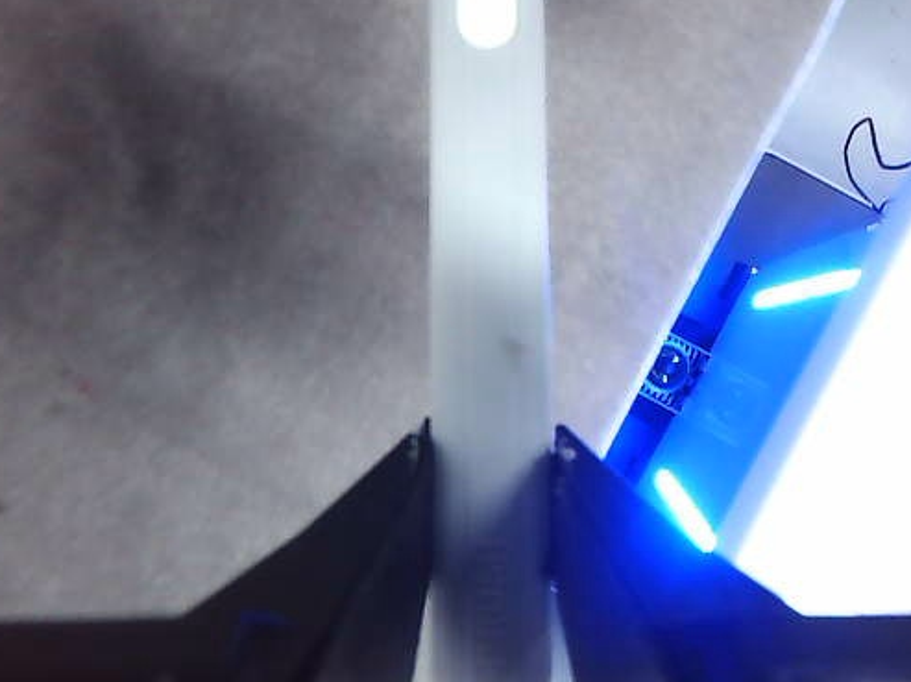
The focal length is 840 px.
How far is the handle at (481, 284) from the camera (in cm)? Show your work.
Physical span ≈ 1.7 cm
Edges: (428, 284), (548, 284)
Span in pixels = 548 − 428 = 120 px
Depth = focal length × physical span / span in pixels = 840 × 1.7 / 120 = 11.9 cm
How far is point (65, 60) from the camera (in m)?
0.25
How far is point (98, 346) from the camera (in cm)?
25.2
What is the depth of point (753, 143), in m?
0.26
